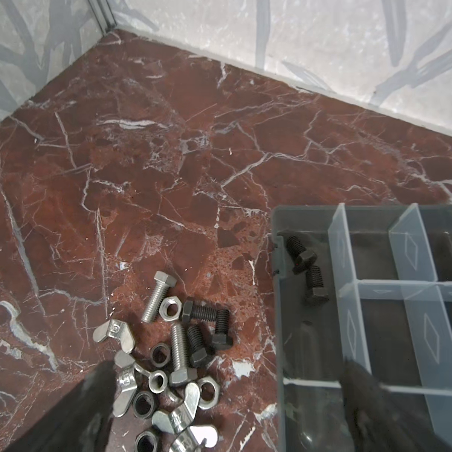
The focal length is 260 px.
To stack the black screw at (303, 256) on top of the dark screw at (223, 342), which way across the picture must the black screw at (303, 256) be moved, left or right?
left

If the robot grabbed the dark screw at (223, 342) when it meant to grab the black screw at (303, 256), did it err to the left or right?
left

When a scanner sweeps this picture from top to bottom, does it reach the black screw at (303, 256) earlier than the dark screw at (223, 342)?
yes

